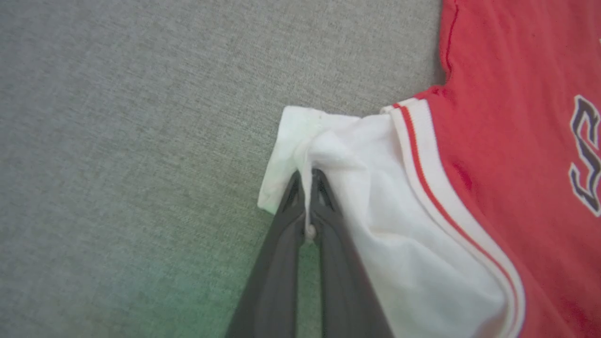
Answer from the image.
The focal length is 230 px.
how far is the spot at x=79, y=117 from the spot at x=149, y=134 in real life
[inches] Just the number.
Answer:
1.3
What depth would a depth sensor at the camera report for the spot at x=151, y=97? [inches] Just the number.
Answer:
4.0
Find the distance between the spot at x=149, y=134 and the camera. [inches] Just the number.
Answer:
3.9
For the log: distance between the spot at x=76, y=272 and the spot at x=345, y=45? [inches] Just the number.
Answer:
6.2
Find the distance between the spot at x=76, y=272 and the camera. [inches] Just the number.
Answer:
3.4
